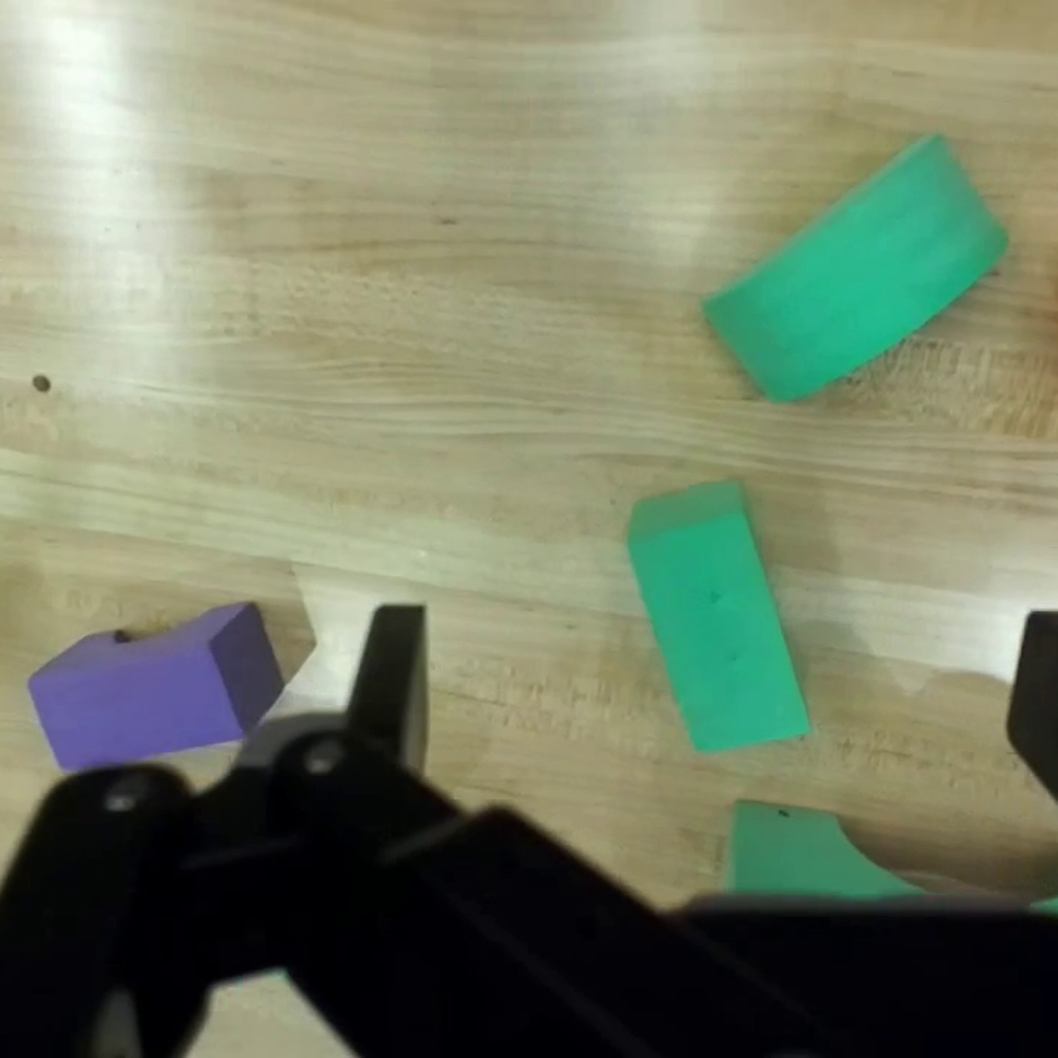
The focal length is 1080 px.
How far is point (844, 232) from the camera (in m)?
0.280
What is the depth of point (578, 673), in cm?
38.1
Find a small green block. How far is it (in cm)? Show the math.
Location: (691, 534)
Opposite edges: (677, 492), (750, 744)
Size in the image = sqrt((750 - 677)**2 + (744 - 492)**2) = 262 px
Real size ~ 8.1 cm
Depth = focal length * real size / size in the image = 1080 * 8.1 / 262 = 33.4 cm
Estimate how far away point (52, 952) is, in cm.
8.5
